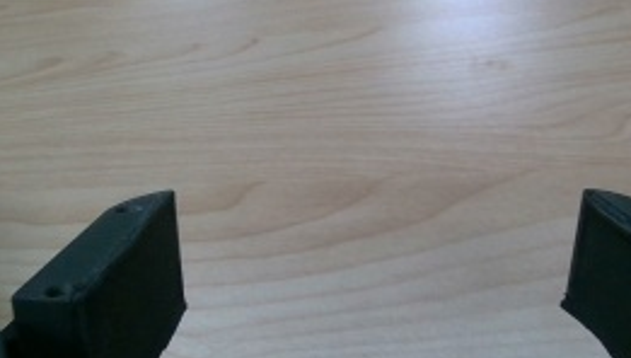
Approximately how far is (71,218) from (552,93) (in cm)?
21.3

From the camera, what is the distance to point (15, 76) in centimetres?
30.4

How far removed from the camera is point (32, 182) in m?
0.247

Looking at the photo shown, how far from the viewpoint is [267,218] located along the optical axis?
209 millimetres

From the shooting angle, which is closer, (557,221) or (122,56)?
(557,221)

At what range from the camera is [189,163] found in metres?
0.236

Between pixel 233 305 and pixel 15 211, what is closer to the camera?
pixel 233 305

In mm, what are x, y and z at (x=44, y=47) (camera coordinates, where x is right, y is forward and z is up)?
(-160, 317, 78)

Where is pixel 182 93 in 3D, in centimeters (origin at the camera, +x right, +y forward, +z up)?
(-6.6, 26.6, 4.3)

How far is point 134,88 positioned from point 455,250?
7.27 inches

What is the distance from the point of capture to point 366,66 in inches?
9.91

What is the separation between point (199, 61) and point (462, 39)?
0.441 feet

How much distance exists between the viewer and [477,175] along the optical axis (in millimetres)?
202

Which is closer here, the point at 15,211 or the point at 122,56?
the point at 15,211

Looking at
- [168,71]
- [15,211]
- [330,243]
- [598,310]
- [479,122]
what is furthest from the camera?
[168,71]

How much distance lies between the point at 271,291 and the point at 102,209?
90 millimetres

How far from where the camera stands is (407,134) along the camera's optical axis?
0.222 m

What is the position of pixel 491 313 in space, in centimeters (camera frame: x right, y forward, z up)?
(5.8, 16.9, -4.4)

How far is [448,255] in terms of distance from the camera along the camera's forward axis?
184 mm

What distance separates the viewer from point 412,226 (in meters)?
0.194

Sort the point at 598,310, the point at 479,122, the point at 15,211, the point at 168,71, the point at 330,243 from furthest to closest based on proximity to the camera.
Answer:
1. the point at 168,71
2. the point at 15,211
3. the point at 479,122
4. the point at 330,243
5. the point at 598,310

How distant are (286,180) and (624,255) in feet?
0.499

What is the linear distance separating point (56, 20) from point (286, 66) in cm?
16.7
